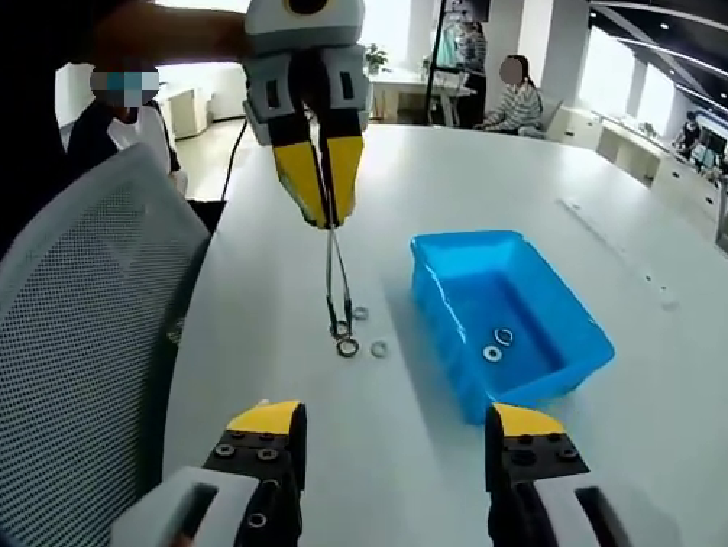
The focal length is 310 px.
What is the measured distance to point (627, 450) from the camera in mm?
145

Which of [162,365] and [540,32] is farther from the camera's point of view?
[540,32]

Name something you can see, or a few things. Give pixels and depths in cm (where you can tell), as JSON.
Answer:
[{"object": "container", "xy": [570, 352], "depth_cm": 21.0}, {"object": "tweezers", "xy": [335, 278]}, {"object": "loose washers", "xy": [348, 346], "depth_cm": 24.2}]

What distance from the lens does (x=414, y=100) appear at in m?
2.47

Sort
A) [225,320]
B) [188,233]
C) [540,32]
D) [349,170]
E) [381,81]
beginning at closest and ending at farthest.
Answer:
[349,170]
[225,320]
[188,233]
[381,81]
[540,32]

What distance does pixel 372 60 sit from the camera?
2.60 meters

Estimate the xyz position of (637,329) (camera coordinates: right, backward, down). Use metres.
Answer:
(0.309, -0.241, 0.067)

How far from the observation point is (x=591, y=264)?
33.2 centimetres

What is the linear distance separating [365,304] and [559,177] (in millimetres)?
588

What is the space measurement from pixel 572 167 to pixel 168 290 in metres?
0.92

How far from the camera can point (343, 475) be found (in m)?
0.16

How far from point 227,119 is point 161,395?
4.69 m

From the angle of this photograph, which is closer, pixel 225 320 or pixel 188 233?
pixel 225 320

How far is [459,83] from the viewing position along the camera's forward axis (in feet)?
6.20

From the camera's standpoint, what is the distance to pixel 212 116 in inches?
145.27

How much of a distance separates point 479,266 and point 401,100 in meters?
2.81

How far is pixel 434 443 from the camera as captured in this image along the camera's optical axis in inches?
7.06

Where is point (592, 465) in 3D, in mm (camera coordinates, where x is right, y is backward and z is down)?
(164, -146, 147)
